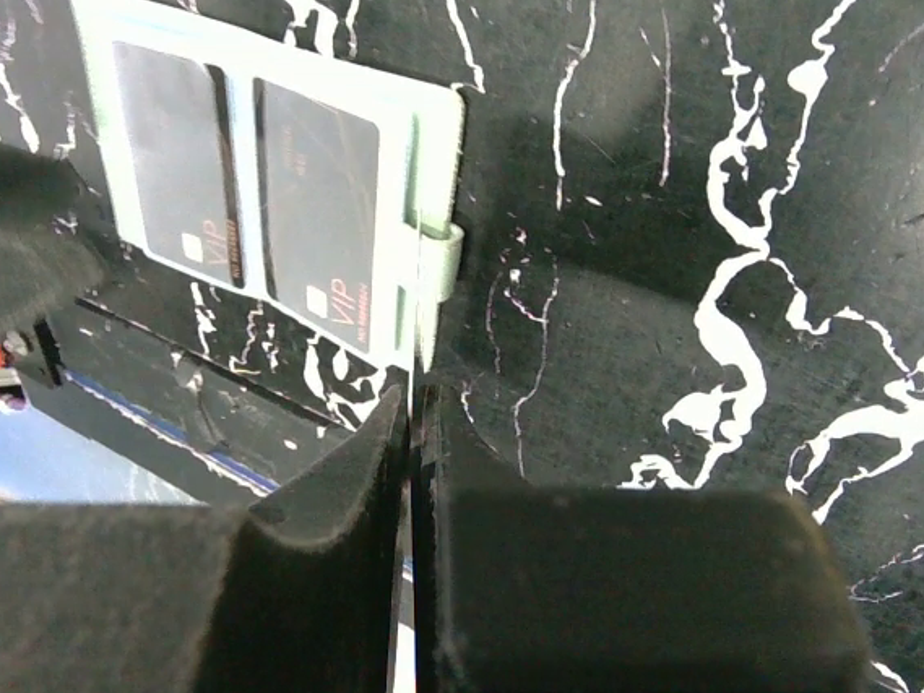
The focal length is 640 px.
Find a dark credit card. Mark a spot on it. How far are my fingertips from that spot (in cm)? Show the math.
Where the fingertips would meet: at (416, 396), depth ~ 14.9 cm
Dark credit card: at (174, 98), depth ~ 22.2 cm
Ahead = object depth - fingertip depth = 22.2 - 14.9 = 7.3 cm
Right of the fingertips ~ -8.8 cm
Down from the fingertips ~ -9.6 cm
Straight-line distance = sqrt(ahead**2 + right**2 + down**2) = sqrt(7.3**2 + (-8.8)**2 + (-9.6)**2) = 14.9 cm
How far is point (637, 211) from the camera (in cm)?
17.1
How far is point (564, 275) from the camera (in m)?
0.19
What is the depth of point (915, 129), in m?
0.13
